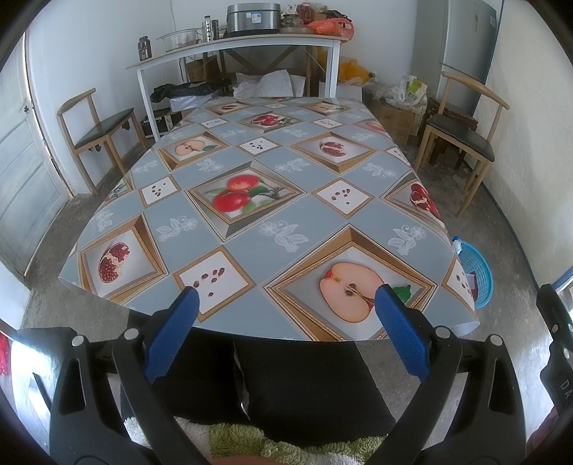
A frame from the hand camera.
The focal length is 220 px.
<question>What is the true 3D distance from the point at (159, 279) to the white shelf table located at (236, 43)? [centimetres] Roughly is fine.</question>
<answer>107 centimetres</answer>
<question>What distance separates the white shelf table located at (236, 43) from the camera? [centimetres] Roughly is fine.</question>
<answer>74 centimetres</answer>
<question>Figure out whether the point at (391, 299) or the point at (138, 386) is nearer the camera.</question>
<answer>the point at (138, 386)</answer>
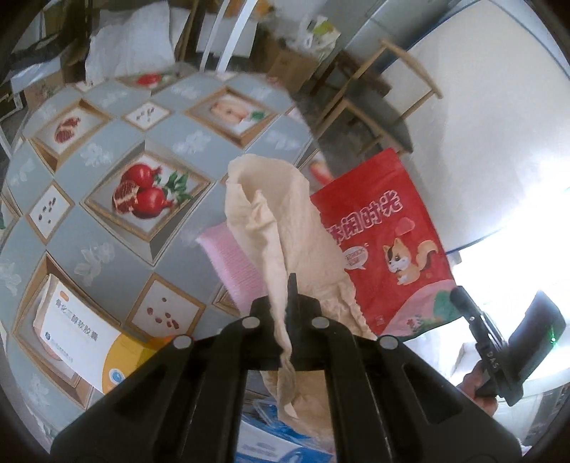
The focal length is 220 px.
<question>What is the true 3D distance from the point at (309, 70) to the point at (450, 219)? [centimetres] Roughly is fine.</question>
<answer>136 centimetres</answer>
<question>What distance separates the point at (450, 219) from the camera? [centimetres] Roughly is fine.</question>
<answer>116 centimetres</answer>
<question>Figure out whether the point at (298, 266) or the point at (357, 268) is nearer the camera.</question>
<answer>the point at (298, 266)</answer>
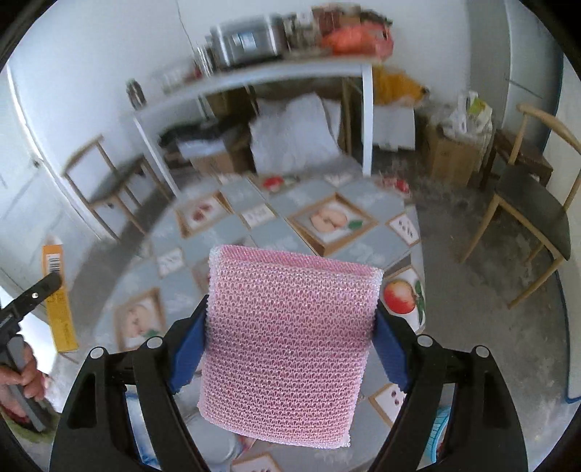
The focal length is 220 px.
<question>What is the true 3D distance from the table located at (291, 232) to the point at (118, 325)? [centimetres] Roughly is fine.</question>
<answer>41 centimetres</answer>
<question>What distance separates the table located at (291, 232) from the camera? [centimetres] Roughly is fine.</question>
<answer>42 centimetres</answer>
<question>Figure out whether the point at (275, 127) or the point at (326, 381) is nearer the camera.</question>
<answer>the point at (326, 381)</answer>
